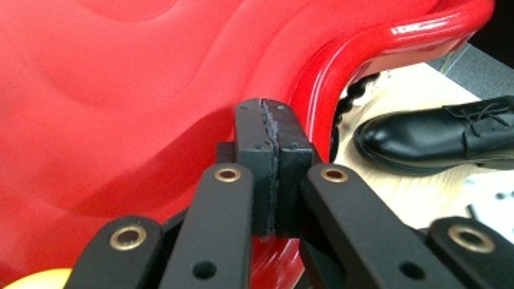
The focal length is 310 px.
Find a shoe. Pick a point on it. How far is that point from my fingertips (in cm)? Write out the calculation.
Where the fingertips would meet: pixel (257, 127), depth ≈ 11.2 cm
Shoe: pixel (419, 142), depth ≈ 42.0 cm
Forward = object depth - fingertip depth = 42.0 - 11.2 = 30.8 cm
Right of the fingertips ≈ 24.5 cm
Down from the fingertips ≈ 2.6 cm
Straight-line distance = √(forward² + right² + down²) = √(30.8² + 24.5² + 2.6²) = 39.4 cm
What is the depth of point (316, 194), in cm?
6.8
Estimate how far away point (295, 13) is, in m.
0.141
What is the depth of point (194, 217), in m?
0.061
